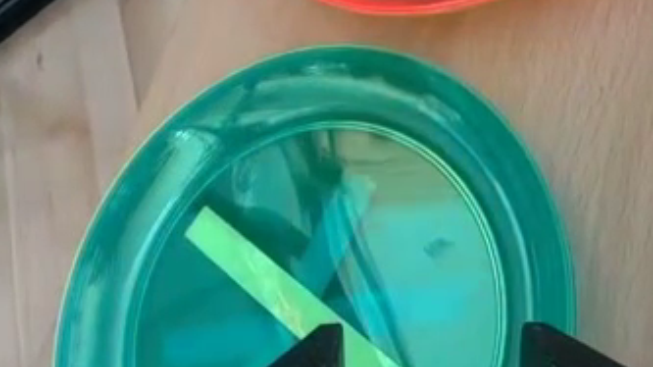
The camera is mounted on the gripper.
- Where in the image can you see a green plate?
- (189, 342)
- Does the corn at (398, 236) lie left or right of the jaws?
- Not visible.
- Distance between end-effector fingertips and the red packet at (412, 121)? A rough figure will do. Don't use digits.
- No red packet in this image.
